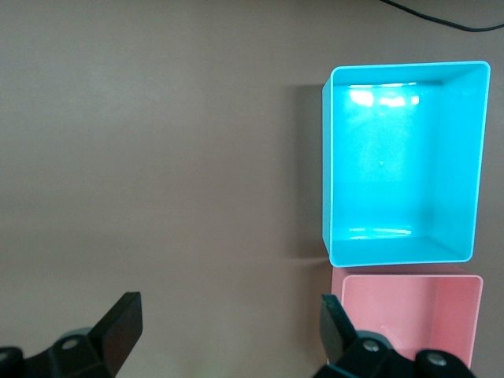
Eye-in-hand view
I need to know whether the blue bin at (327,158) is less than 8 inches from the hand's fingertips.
no
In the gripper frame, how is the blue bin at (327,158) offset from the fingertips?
5.4 inches to the right; 2.8 inches up; 14.1 inches forward
